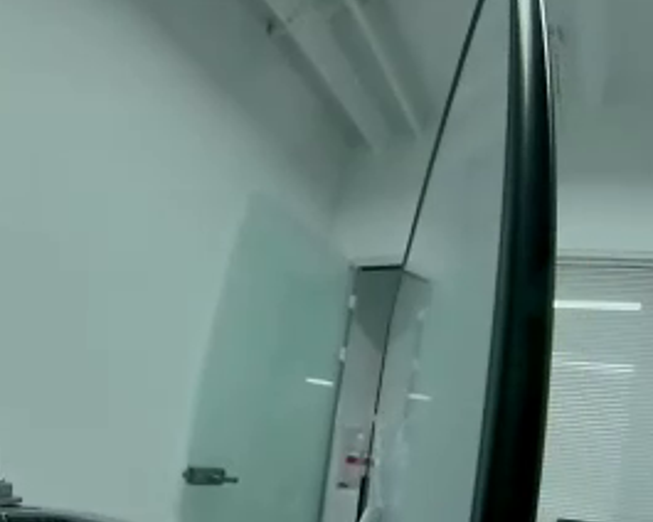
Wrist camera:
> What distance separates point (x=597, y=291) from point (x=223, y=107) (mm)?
Roughly 2045 mm
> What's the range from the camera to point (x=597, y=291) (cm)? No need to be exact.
Roughly 152 cm
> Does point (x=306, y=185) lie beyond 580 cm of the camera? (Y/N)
N
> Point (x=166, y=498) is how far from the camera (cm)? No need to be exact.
Roughly 133 cm
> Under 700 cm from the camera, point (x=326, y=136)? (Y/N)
Y
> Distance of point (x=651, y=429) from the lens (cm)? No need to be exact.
Roughly 109 cm
